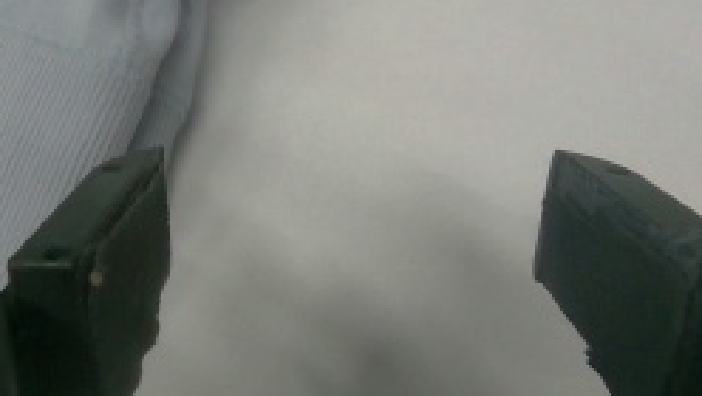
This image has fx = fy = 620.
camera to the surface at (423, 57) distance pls 18.0 centimetres.
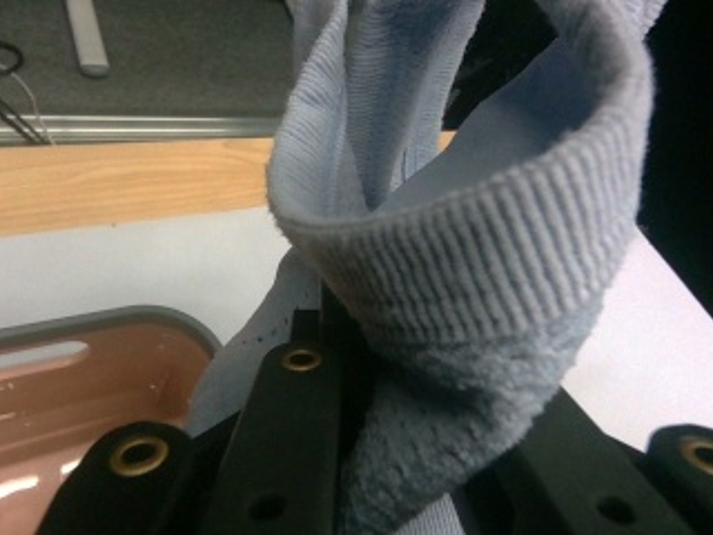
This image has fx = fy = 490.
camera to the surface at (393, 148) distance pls 11.6 centimetres.
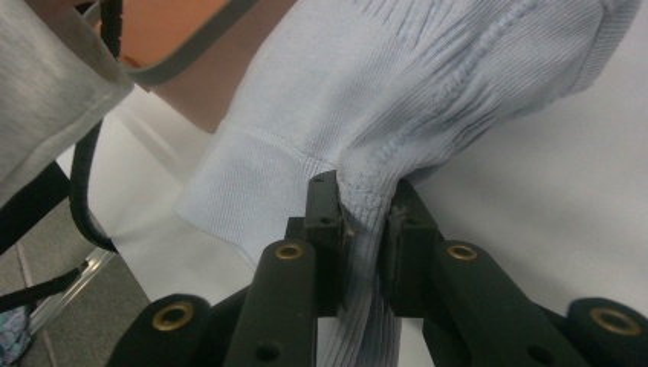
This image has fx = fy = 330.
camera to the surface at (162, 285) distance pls 25.6 centimetres.
